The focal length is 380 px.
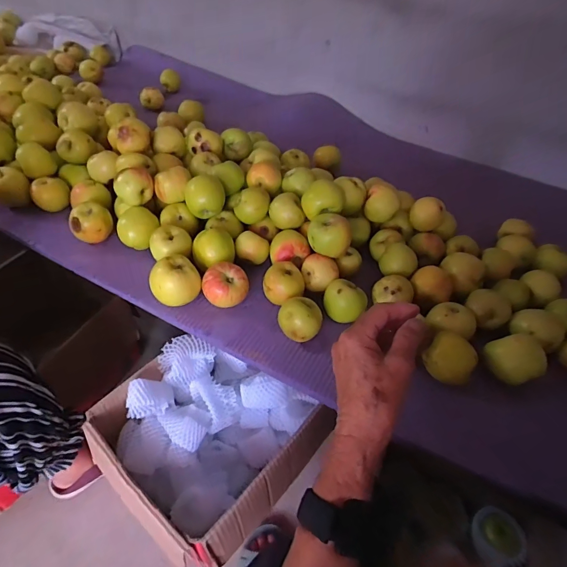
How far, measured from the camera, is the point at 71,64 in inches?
46.75

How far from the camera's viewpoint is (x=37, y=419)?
53.7 cm

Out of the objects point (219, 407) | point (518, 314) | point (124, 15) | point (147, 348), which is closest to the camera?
point (518, 314)

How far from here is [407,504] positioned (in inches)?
25.58

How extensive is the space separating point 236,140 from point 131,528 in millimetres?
768

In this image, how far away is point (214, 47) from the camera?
1.168 m

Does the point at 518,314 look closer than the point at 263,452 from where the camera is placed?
Yes

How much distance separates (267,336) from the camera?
1.798 ft

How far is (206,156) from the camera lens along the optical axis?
2.314ft

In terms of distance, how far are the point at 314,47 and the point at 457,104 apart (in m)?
0.423

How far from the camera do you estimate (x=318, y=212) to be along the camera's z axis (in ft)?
2.009

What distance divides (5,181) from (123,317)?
33.6 centimetres

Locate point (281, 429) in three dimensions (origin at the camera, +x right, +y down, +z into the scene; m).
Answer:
(-0.003, 0.279, 0.736)

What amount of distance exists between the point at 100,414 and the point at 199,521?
0.234m

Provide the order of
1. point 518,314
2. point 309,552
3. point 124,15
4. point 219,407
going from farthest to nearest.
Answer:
point 124,15 > point 219,407 > point 518,314 > point 309,552

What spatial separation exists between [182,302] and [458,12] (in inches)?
30.41

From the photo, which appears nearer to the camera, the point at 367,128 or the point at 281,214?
the point at 281,214

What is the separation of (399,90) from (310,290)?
2.344 ft

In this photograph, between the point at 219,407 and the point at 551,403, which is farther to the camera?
the point at 219,407

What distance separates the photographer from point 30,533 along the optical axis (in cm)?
71.3

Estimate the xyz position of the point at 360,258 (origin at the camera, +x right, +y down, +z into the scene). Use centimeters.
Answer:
(12.6, -4.1, 63.1)

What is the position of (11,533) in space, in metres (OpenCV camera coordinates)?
(-0.504, 0.464, 0.712)

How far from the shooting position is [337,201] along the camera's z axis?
0.614 m
